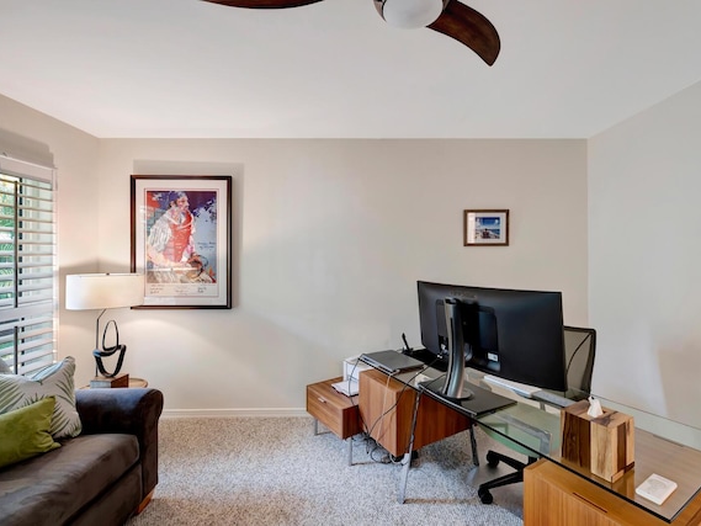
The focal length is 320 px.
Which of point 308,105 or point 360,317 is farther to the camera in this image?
point 360,317

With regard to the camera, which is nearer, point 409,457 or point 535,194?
point 409,457

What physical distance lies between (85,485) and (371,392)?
1.39m

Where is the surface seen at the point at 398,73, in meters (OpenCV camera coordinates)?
(0.27, -1.04, 1.74)

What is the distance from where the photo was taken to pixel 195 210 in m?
2.73

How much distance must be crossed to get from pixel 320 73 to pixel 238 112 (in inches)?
31.6

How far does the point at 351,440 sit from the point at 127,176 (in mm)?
2742

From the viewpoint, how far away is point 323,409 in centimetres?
226

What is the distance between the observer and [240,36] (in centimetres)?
150

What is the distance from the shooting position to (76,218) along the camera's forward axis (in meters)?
2.62

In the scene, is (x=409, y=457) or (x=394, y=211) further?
(x=394, y=211)

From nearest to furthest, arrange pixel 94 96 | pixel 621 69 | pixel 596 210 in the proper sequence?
pixel 621 69 → pixel 94 96 → pixel 596 210

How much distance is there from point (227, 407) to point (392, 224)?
210 cm

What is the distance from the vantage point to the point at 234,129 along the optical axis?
2.59 meters

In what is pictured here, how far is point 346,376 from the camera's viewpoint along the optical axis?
8.13 feet

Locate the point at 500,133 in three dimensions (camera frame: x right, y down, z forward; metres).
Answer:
(1.23, -1.06, 2.55)

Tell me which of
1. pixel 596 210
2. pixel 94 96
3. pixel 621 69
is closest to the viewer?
pixel 621 69

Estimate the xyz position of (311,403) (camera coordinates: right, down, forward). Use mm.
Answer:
(-289, 1049, 2402)

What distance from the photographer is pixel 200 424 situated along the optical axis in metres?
2.66

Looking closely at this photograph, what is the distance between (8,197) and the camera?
2.18 m

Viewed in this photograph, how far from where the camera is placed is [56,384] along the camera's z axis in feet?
5.57

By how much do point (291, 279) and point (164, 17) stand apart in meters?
1.82

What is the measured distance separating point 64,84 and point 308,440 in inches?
109
